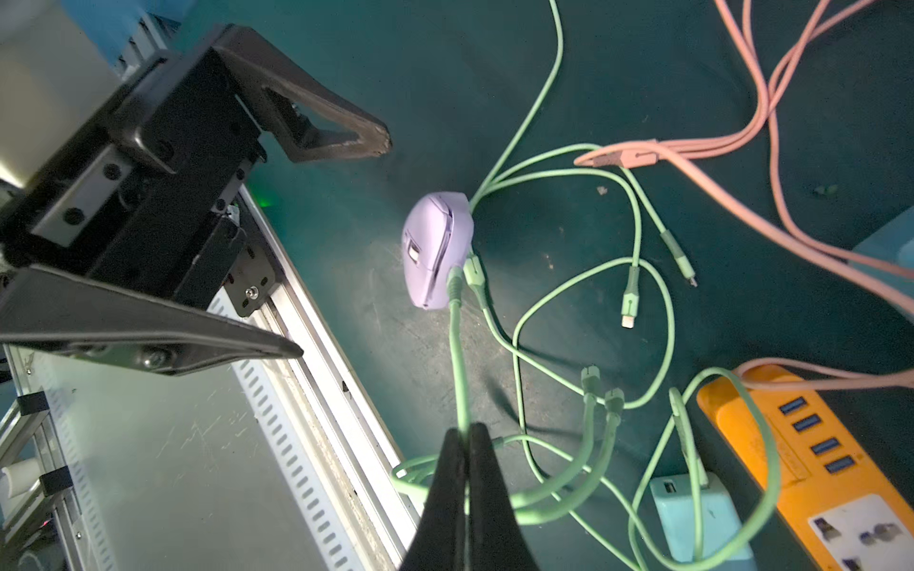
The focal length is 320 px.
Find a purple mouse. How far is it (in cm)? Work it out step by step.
Location: (439, 221)
Endpoints: (422, 308), (445, 192)
Apparent size = √((445 - 422)² + (308 - 192)²) = 118 px
Actual size ≈ 6.4 cm
Distance from the camera = focal length × actual size / apparent size = 320 × 6.4 / 118 = 17.4 cm
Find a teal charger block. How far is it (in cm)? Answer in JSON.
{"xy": [671, 490], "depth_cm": 20.3}
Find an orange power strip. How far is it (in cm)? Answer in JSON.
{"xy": [829, 496], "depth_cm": 16.8}
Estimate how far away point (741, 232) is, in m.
0.207
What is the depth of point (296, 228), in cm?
33.8
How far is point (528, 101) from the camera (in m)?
0.257
